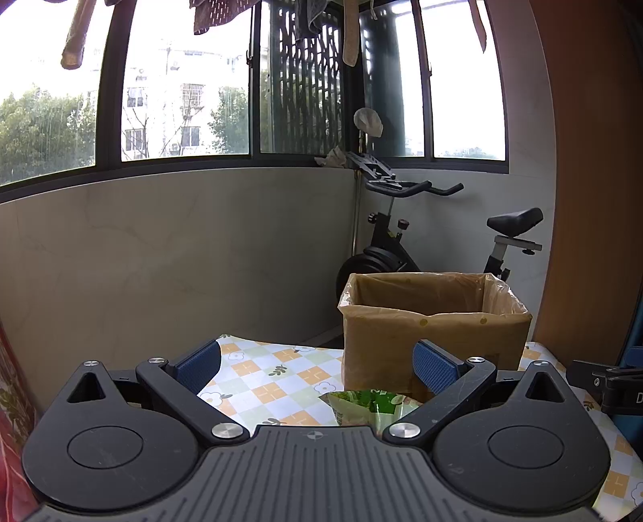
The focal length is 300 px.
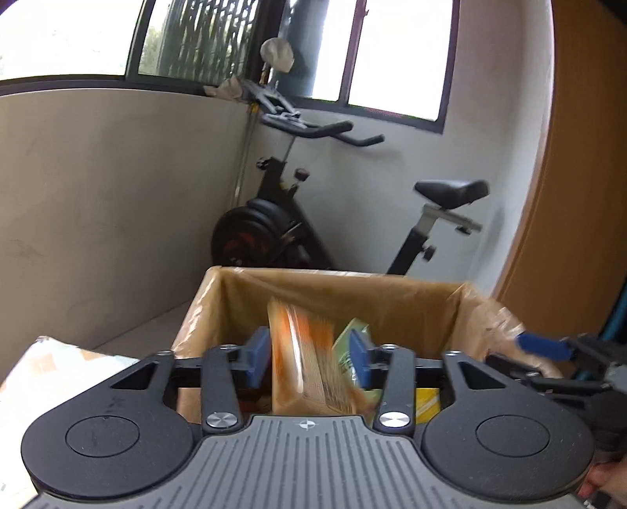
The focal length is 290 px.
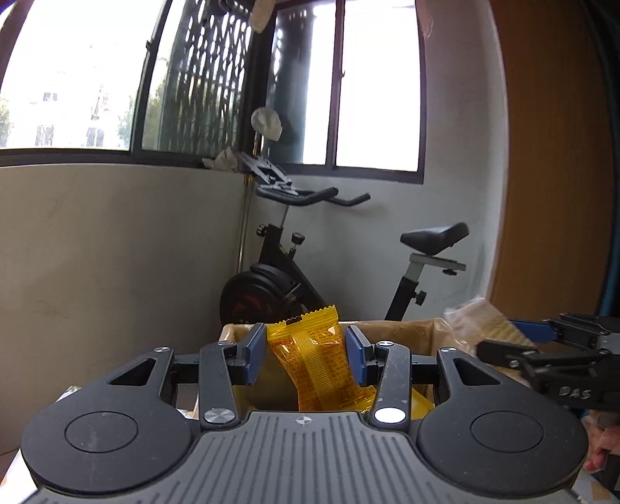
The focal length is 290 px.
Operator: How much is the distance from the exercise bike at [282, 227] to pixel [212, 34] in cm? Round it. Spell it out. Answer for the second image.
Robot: One hundred thirteen centimetres.
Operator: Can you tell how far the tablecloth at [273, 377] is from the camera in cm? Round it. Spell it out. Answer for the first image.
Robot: Sixty-three centimetres.
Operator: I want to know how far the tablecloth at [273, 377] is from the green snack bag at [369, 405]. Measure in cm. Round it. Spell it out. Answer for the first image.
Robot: Thirty centimetres.
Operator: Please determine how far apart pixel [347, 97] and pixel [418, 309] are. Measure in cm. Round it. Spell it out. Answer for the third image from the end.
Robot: One hundred seventy-four centimetres.
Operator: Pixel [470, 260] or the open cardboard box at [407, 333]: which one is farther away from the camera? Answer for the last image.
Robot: Pixel [470, 260].
